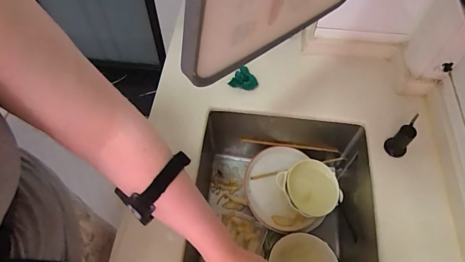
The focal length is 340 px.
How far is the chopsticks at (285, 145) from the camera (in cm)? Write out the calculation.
Edges: (241, 139), (338, 150)
True size ≈ 24.5 cm
Size in pixels = √((338 − 241)² + (150 − 139)²) = 98 px
Depth = focal length × true size ÷ size in pixels = 340 × 24.5 ÷ 98 = 85.0 cm
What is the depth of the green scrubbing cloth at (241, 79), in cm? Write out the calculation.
Edges: (235, 72), (257, 87)
True size ≈ 5.9 cm
Size in pixels = √((257 − 235)² + (87 − 72)²) = 27 px
Depth = focal length × true size ÷ size in pixels = 340 × 5.9 ÷ 27 = 74.3 cm
